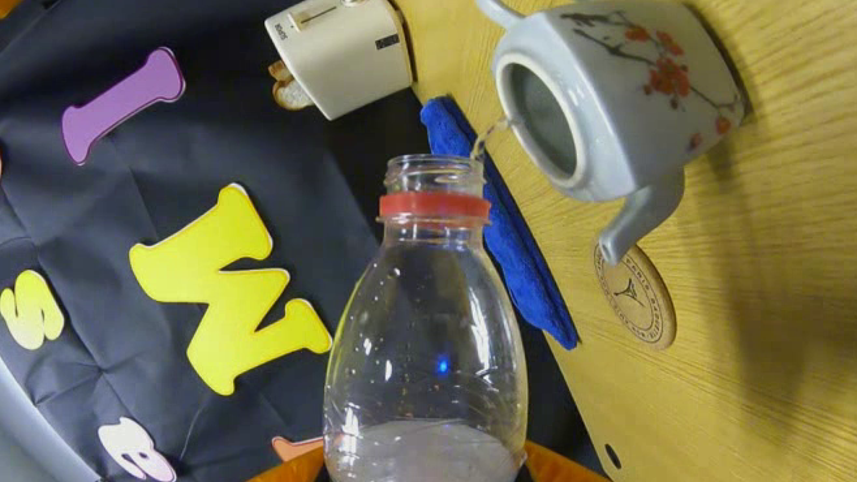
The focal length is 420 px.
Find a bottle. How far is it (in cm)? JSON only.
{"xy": [423, 387], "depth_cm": 9.1}
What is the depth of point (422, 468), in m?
0.089
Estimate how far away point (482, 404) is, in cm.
9.4
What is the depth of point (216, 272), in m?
0.633
